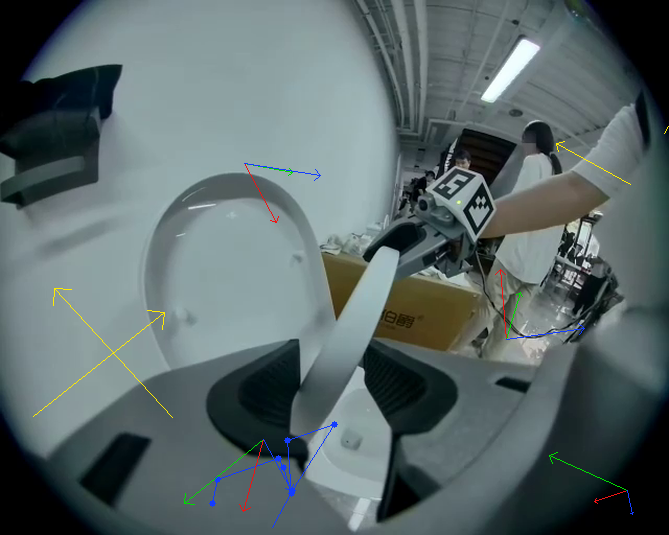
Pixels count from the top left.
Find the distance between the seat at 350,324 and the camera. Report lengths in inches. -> 3.8 inches
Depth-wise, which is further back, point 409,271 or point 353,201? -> point 353,201
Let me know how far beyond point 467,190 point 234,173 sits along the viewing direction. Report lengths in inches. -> 1.3 inches
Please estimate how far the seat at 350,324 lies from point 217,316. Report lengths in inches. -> 8.7 inches
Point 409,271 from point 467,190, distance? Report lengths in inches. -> 5.2 inches
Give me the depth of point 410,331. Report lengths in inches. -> 28.5 inches
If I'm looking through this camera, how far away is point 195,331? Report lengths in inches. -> 6.7 inches
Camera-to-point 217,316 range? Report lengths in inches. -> 8.0 inches
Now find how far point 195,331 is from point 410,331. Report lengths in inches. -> 33.2 inches
